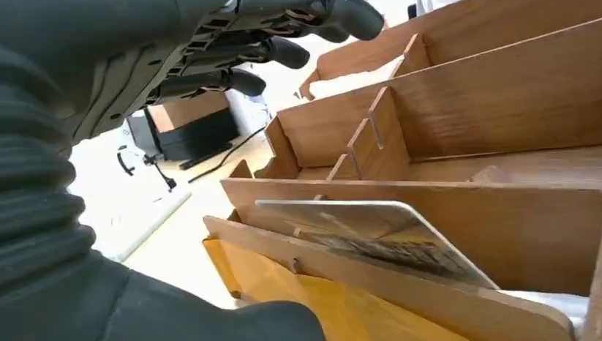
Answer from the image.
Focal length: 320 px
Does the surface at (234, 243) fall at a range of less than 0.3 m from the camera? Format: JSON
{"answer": true}
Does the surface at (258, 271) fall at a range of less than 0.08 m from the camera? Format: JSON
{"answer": false}
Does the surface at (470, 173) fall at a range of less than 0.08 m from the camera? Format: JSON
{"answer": false}
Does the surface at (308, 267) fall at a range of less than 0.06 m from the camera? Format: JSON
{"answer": false}
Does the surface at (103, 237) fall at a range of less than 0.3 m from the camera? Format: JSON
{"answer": false}
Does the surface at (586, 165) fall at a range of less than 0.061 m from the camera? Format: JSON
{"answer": false}
